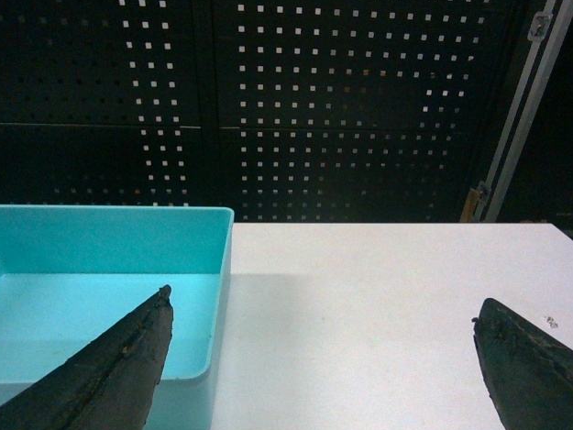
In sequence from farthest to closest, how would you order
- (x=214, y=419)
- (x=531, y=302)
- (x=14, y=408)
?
(x=531, y=302) > (x=214, y=419) > (x=14, y=408)

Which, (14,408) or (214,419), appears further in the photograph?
(214,419)

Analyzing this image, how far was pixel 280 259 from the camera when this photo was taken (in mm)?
529

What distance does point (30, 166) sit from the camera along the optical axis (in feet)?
2.710

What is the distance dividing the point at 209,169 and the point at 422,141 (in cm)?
49.1

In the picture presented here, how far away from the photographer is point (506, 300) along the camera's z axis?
47.4cm

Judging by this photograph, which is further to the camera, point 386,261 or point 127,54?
point 127,54

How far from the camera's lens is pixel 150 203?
873 mm

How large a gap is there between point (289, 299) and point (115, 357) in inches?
15.57

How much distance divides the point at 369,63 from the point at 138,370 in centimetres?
77.8

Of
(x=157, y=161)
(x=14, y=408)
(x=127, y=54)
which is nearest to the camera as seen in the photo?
(x=14, y=408)

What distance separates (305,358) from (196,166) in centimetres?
56.6

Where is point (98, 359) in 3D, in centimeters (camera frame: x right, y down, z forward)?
(-3.7, 2.9, 7.2)

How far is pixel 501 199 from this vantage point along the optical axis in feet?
2.811

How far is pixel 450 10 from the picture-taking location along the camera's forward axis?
2.355 feet

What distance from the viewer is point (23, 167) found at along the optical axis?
826 millimetres

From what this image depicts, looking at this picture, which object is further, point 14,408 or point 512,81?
point 512,81

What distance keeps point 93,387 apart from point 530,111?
0.927 m

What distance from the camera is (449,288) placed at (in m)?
0.490

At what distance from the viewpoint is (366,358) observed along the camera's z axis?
390 millimetres

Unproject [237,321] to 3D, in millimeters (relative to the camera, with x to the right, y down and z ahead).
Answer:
(-57, 124, 426)

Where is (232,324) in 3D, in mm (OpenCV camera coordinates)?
(-62, 126, 422)

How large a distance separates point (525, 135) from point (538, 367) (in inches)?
34.77
